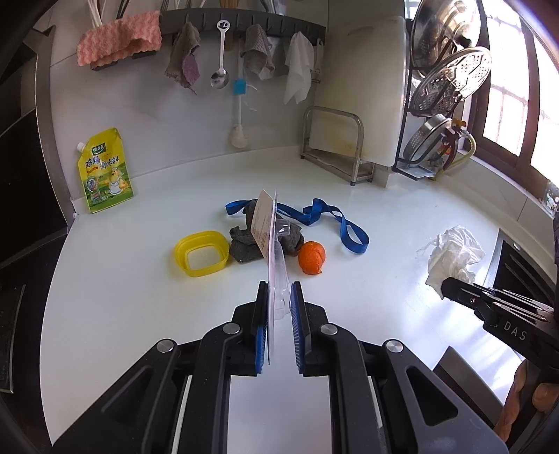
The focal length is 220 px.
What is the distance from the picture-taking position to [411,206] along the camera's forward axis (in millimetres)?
426

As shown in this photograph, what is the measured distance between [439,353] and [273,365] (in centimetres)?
18.8

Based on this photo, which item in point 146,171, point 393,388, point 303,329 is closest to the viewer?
point 393,388

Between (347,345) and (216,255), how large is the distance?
244 mm

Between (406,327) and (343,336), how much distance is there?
0.189 meters

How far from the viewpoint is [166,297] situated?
22.1cm

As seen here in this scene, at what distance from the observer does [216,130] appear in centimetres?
47.0

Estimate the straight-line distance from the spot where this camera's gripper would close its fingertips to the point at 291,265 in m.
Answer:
0.144

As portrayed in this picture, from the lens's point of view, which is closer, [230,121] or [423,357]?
[423,357]

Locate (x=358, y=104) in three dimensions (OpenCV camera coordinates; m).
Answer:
(0.180, -0.294, 0.400)

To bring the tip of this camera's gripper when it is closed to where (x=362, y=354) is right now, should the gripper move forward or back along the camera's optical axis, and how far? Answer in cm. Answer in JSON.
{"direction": "back", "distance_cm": 6.6}

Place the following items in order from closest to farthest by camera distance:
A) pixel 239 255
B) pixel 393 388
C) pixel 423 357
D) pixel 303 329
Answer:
pixel 393 388 → pixel 303 329 → pixel 423 357 → pixel 239 255

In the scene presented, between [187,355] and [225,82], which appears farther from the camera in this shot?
[225,82]

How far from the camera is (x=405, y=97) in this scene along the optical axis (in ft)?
1.091

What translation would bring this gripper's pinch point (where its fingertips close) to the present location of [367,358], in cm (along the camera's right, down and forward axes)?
(3.2, 1.1, -6.7)

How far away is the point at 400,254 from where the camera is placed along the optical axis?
0.296 meters

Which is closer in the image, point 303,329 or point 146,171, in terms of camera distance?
point 303,329

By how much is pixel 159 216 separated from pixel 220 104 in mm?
301

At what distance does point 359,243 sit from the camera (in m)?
0.314

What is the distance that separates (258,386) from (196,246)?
206 mm

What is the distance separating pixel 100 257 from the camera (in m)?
0.259

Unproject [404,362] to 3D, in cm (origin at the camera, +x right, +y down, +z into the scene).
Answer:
(4.1, 4.2, 5.2)

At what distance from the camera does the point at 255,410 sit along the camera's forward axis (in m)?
0.134

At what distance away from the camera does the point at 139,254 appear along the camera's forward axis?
27.3 centimetres

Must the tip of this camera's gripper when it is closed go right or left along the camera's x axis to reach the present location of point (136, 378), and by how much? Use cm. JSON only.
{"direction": "left", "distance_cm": 4.5}

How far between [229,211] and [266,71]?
348mm

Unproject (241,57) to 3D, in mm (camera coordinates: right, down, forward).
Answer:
(-83, -386, 346)
